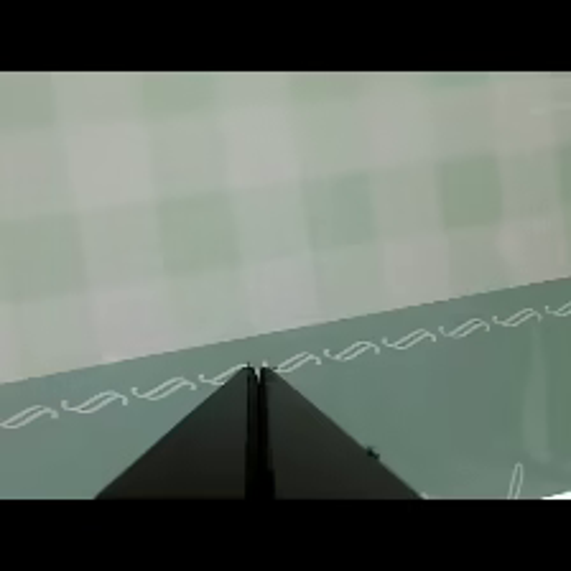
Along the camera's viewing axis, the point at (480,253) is 351 mm out.
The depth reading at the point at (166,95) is 306 mm.
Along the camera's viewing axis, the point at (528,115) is 352 mm out.
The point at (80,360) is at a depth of 304 mm.
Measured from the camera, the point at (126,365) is 309 mm away.
